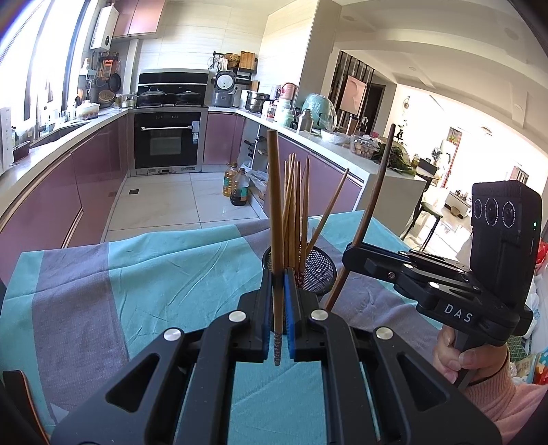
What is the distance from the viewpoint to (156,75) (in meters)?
1.819

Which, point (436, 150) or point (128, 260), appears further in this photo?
point (436, 150)

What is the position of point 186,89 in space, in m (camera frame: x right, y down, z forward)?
(-1.112, -1.634, 2.047)

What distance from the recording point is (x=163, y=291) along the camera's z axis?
0.255m

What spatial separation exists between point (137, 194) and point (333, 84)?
365.2 centimetres

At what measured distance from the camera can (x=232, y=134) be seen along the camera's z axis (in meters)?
2.330

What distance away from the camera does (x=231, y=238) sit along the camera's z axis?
0.380 meters

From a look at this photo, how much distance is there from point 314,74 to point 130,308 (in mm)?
2111

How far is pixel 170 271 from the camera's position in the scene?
283mm

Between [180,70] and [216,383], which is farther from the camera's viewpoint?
[180,70]

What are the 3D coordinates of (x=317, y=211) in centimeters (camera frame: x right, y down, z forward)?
(21.4, -5.7, 110.8)

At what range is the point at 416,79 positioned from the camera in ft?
9.519

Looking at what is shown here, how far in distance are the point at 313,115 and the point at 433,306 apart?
6.050 feet

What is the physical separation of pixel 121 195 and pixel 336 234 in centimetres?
211.2

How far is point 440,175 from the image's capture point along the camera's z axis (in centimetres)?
387.4

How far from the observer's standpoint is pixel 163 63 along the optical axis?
6.009 feet

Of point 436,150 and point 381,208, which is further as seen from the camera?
point 436,150

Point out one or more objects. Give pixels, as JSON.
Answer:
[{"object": "light brown chopstick", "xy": [274, 191]}, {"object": "darker chopstick", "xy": [376, 191]}, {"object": "black mesh holder", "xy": [320, 268]}]
